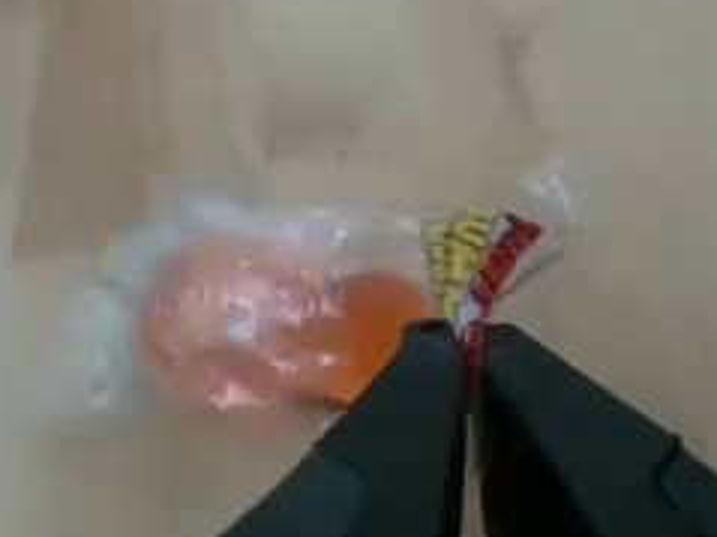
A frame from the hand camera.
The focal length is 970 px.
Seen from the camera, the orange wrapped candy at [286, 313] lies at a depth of 13.5 cm.
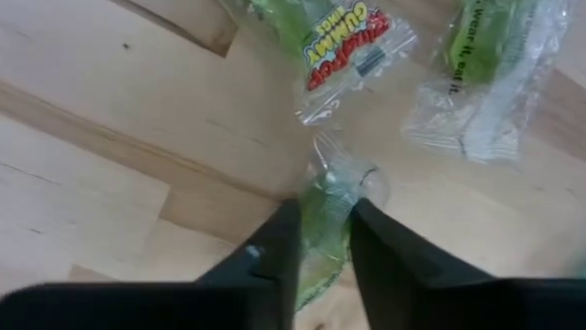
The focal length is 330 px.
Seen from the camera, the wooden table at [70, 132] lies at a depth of 9.9 cm.
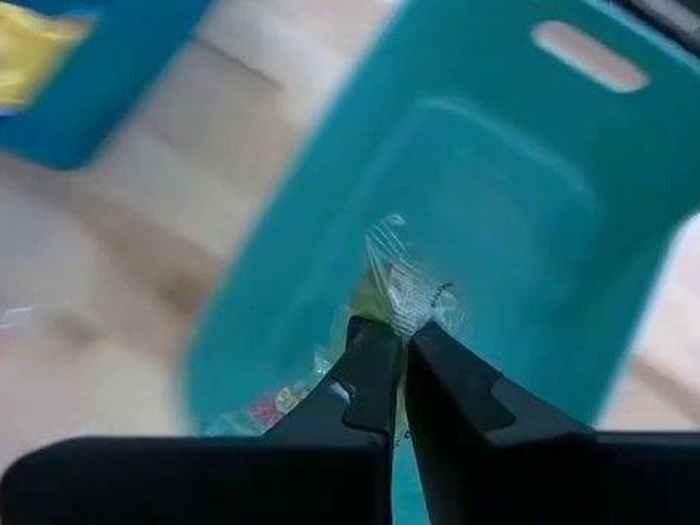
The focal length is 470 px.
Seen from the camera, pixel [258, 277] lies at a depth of 16.7 cm.
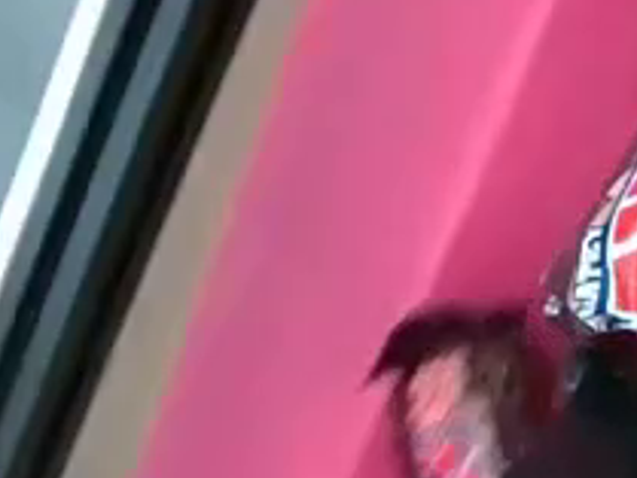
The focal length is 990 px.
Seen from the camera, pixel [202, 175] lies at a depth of 23.3 cm.
